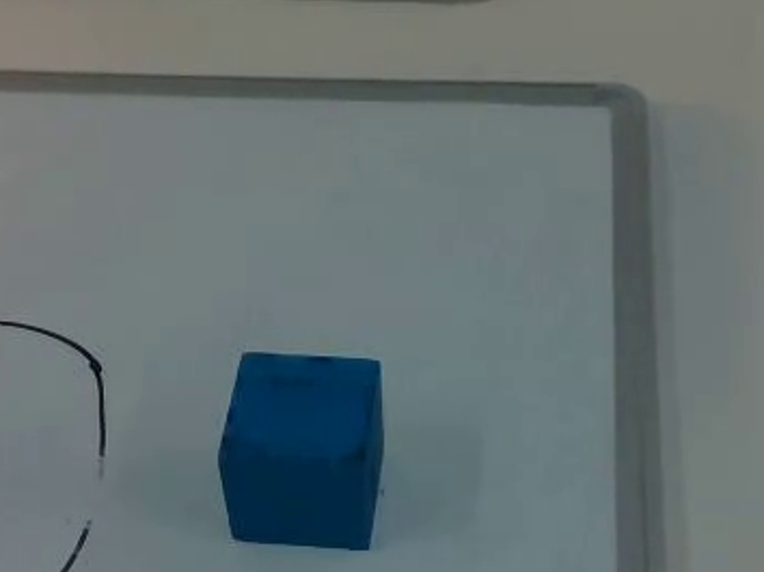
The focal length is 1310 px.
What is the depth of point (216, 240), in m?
0.584
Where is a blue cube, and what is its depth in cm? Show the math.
Location: (301, 456)
Endpoints: (294, 543), (308, 357)
Span in pixels = √((308 − 294)² + (543 − 357)²) = 187 px
True span ≈ 6.6 cm
Depth = focal length × true span / span in pixels = 1310 × 6.6 / 187 = 46.2 cm
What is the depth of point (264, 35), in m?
0.697
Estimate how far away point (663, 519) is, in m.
0.478
